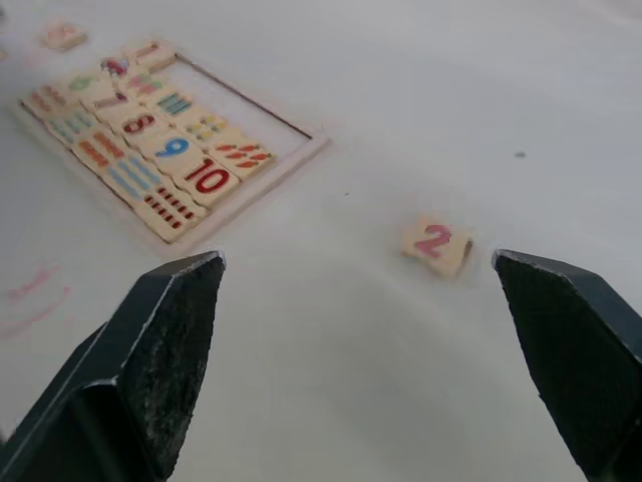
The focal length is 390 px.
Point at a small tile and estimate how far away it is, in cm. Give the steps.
Pixel: (437, 245)
Endpoints: (406, 228), (464, 260)
Span in pixels = √((464 − 406)² + (260 − 228)²) = 66 px
Actual span ≈ 3.4 cm
Depth = focal length × actual span / span in pixels = 390 × 3.4 / 66 = 20.1 cm
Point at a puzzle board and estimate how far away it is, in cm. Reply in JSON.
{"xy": [177, 151], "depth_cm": 24.7}
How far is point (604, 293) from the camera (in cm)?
7.0
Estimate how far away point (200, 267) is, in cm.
8.6
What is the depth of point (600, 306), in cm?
6.7
